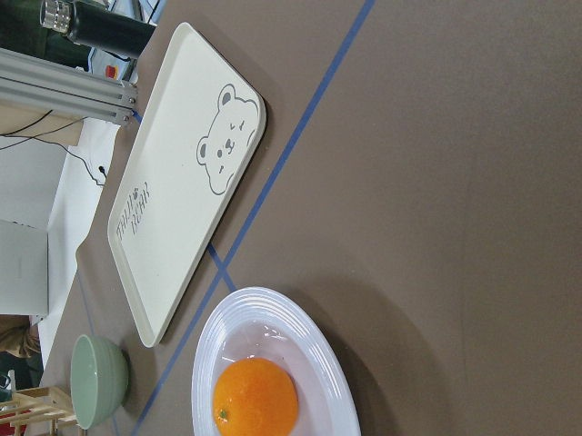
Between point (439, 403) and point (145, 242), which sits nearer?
point (439, 403)

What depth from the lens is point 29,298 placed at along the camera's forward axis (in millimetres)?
1437

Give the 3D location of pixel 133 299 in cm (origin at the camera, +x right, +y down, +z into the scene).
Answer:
(-23.3, 12.3, 62.0)

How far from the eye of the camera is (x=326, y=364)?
0.30 m

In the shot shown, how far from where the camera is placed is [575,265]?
8.51 inches

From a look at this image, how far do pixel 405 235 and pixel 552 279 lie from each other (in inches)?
3.69

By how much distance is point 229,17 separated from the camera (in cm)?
48.4

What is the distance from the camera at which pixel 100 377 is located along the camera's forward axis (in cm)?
59.2

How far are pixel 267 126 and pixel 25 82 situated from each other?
402 millimetres

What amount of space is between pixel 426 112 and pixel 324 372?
0.20m

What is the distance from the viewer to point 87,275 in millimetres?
813

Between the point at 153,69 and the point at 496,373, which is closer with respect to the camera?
the point at 496,373

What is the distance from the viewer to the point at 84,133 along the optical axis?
4.255 feet

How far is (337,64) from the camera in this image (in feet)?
1.15

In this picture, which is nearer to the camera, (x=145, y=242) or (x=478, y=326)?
(x=478, y=326)

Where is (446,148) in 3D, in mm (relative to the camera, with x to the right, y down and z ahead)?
(101, -45, 274)

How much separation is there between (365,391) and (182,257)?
30.0 centimetres

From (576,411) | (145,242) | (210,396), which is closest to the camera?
(576,411)

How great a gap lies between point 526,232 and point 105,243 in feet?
2.27

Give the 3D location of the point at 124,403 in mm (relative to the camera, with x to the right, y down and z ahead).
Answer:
(-254, 285, 637)

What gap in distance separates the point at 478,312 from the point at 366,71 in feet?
0.64

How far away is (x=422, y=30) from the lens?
0.960 ft

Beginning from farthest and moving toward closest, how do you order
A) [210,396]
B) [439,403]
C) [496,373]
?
[210,396] → [439,403] → [496,373]
